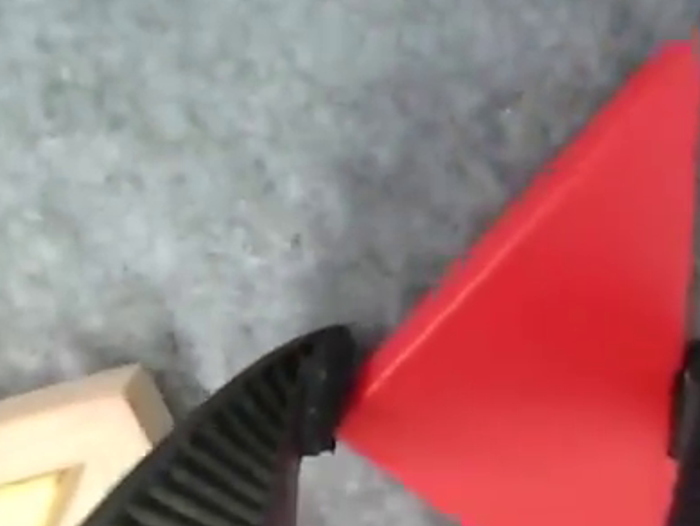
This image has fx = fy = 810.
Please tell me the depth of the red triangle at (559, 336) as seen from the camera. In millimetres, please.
107
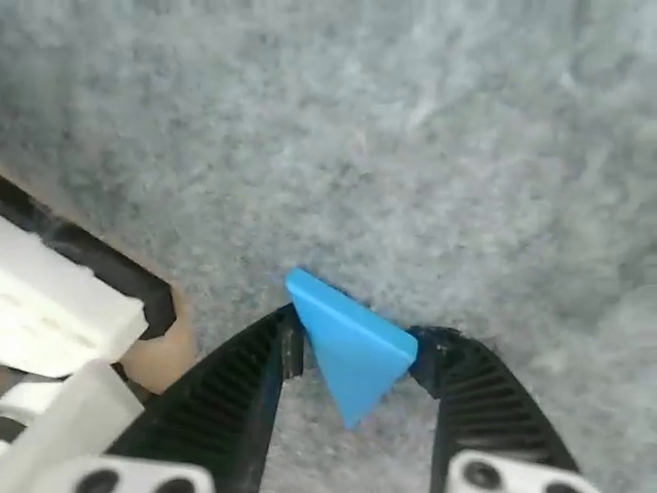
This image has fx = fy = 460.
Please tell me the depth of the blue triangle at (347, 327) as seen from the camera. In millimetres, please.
113
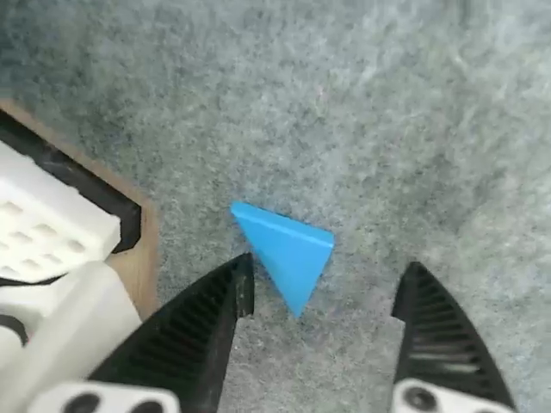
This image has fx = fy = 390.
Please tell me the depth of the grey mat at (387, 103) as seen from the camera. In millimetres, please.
107
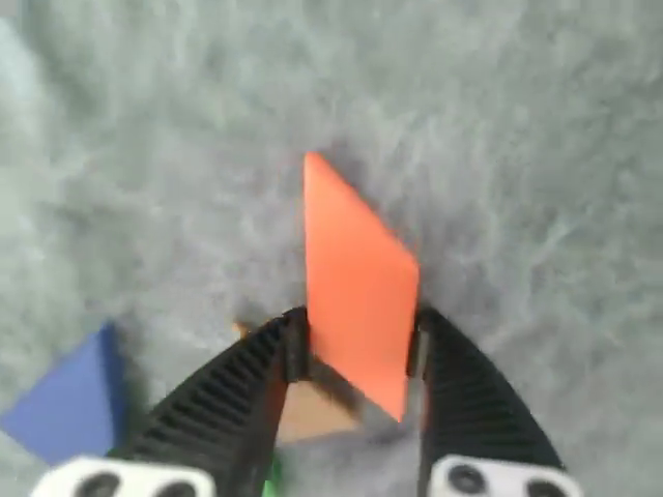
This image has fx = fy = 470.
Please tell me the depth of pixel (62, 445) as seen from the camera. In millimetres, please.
131
